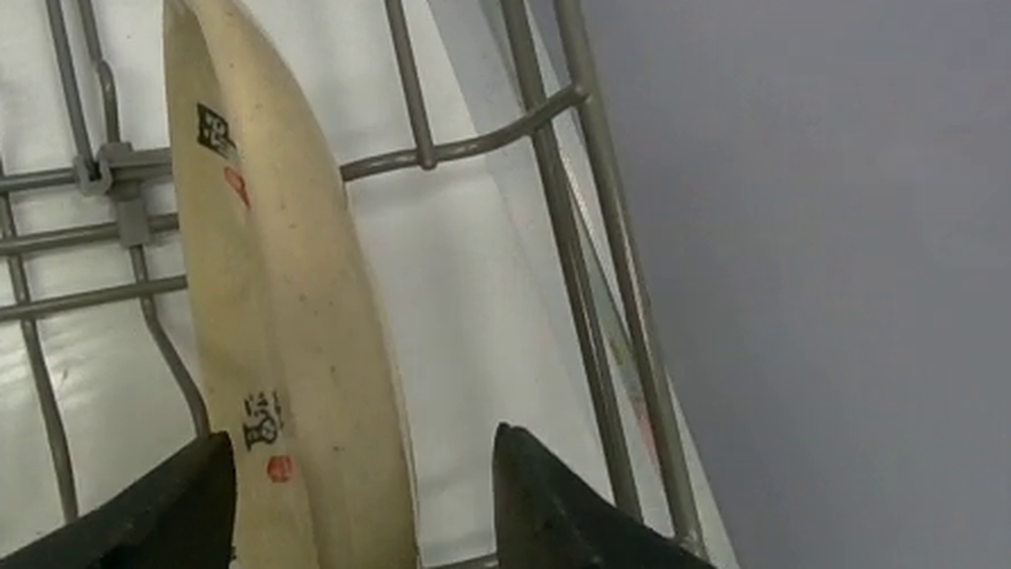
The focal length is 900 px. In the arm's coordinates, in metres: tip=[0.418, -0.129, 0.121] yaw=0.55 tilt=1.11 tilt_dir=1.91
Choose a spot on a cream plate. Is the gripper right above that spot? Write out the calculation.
Cream plate: at (273, 307)
Going straight down, the gripper lands at: (243, 474)
Error right in the image ≈ -0.023 m (measured parallel to the ground, though from here the point appears right of the landing spot)
Error up in the image ≈ 0.015 m
Image right, in the arm's axes = (cos(yaw), sin(yaw)) = (cos(0.55), sin(0.55)) = (0.853, 0.523)
Image up, in the arm's axes = (-sin(yaw), cos(yaw)) = (-0.523, 0.853)
Move = error right × image right + error up × image up = -0.023 × (0.853, 0.523) + 0.015 × (-0.523, 0.853) = (-0.027, 0.001) m
Goal = tip + move = (0.418, -0.129) + (-0.027, 0.001) = (0.391, -0.128) m
Length of the move = √((-0.027)² + 0.001²) = 0.027 m
Lined up (within 0.02 m)? 0.027 ≥ 0.02, so no
